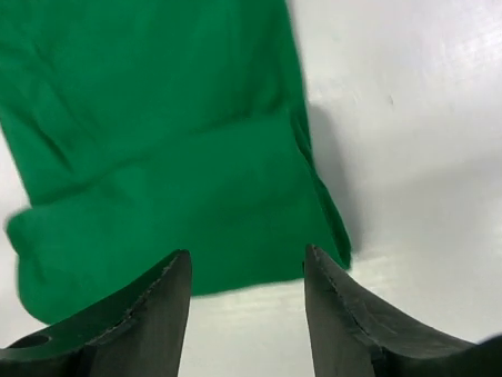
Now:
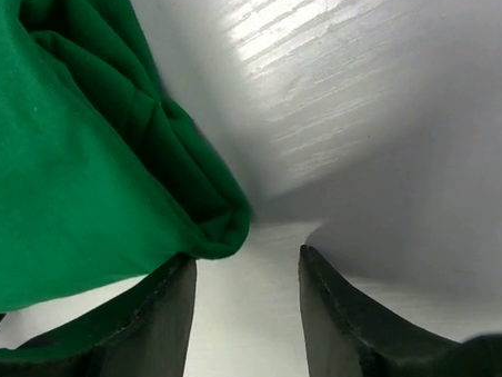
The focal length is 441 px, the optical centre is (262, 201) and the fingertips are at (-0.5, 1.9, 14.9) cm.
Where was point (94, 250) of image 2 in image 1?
[256, 264]
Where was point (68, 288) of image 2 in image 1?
[219, 289]
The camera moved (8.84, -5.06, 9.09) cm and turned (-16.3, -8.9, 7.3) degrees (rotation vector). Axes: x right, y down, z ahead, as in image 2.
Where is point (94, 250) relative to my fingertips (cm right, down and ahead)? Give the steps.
Same point in image 1: (256, 264)
Lens distortion: small
Without the rotation = (256, 264) rotated by (16.3, 8.9, -7.3) degrees = (325, 134)
Parallax in x = 325 - 94 = 231 px
Pixels from centre = 325 - 262 = 63 px
Depth = (focal length × move right - pixels from centre × move ahead) / parallax = (441 × 8.84 - 63 × 9.09) / 231 = (3898.44 - 572.67) / 231 = 3325.77 / 231 = 14.4 cm
Right of the camera = (x - centre x) × depth / focal length = (94 - 262) × 14.4 / 441 = -5.5 cm
Down from the camera = (y - centre y) × depth / focal length = (250 - 201) × 14.4 / 441 = 1.6 cm
From the fingertips = (right, down, depth) - fingertips = (-5.5, 1.6, 14.4) - (-0.5, 1.9, 14.9) = (-5.0, -0.3, -0.5) cm
Would the fingertips close on that exact spot? maybe
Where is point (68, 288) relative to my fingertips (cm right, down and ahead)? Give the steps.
Same point in image 1: (219, 289)
Lens distortion: small
Without the rotation = (219, 289) rotated by (16.3, 8.9, -7.3) degrees = (291, 163)
Parallax in x = 291 - 68 = 223 px
Pixels from centre = 291 - 262 = 29 px
Depth = (focal length × move right - pixels from centre × move ahead) / parallax = (441 × 8.84 - 29 × 9.09) / 223 = (3898.44 - 263.61) / 223 = 3634.83 / 223 = 16.3 cm
Right of the camera = (x - centre x) × depth / focal length = (68 - 262) × 16.3 / 441 = -7.2 cm
Down from the camera = (y - centre y) × depth / focal length = (288 - 201) × 16.3 / 441 = 3.2 cm
From the fingertips = (right, down, depth) - fingertips = (-7.2, 3.2, 16.3) - (-0.5, 1.9, 14.9) = (-6.7, 1.3, 1.4) cm
Would the fingertips close on that exact spot? no
